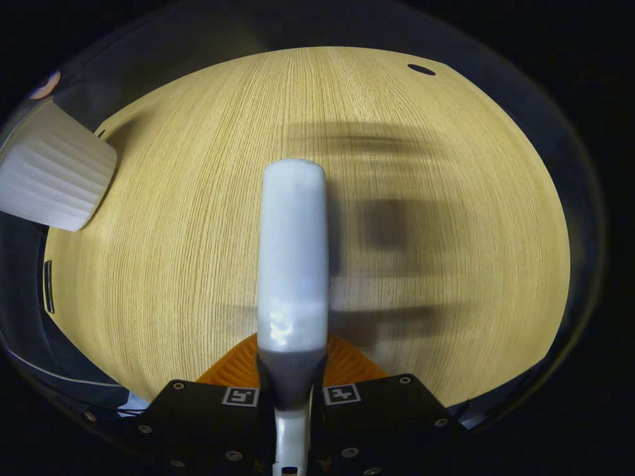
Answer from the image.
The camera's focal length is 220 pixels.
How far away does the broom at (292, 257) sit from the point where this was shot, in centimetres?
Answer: That's 10.0 centimetres.
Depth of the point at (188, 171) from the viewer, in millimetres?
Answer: It's 184 millimetres away.
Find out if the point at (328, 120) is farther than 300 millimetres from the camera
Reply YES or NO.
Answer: NO.
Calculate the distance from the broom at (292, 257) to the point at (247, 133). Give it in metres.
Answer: My estimate is 0.172 metres.
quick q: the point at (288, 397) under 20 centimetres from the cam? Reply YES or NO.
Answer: YES.
